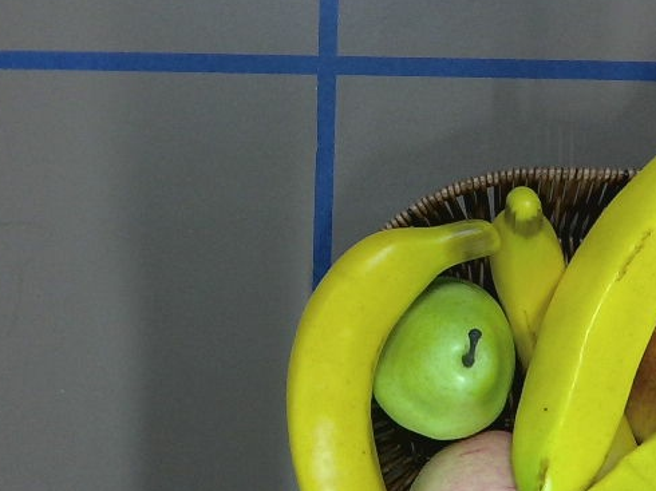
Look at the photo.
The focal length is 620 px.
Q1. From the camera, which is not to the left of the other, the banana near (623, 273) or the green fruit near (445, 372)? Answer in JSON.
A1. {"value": "the banana"}

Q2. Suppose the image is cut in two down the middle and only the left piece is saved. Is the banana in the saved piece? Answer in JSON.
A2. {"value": "no"}

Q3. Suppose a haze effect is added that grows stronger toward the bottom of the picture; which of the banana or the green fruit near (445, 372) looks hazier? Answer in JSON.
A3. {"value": "the green fruit"}

